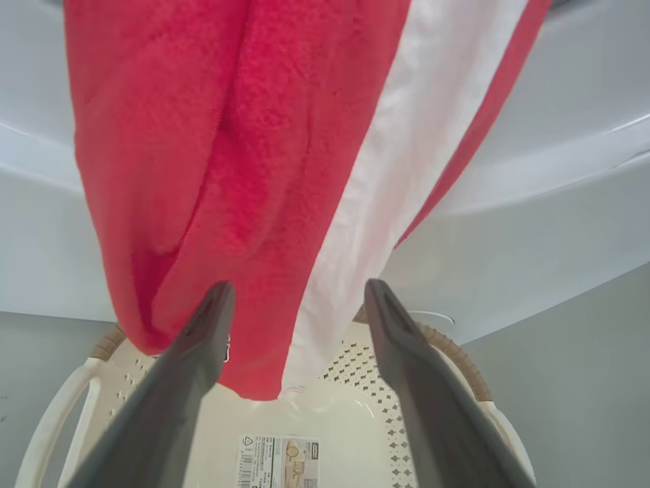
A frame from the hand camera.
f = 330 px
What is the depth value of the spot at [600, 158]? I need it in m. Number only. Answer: 0.155
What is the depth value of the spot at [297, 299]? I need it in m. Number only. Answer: 0.163
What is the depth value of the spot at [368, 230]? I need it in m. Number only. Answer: 0.133
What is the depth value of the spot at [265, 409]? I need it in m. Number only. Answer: 0.331
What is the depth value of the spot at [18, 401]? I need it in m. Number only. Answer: 0.268
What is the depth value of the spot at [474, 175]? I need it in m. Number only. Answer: 0.171
